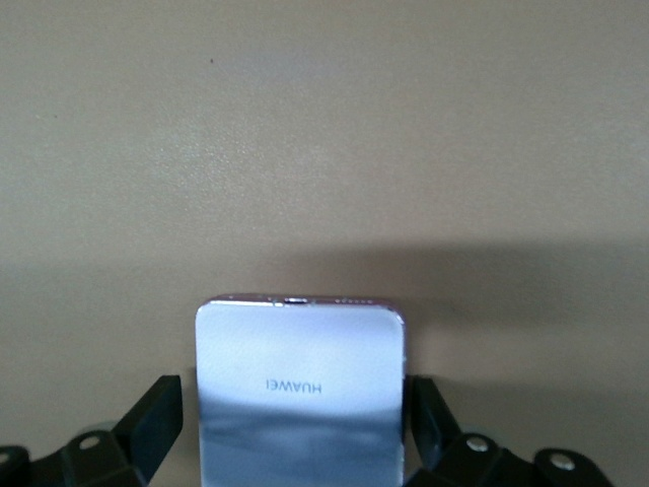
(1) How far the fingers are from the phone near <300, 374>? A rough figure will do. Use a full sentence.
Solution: From the fingertips, the distance to the phone near <300, 374> comes to 31 mm.
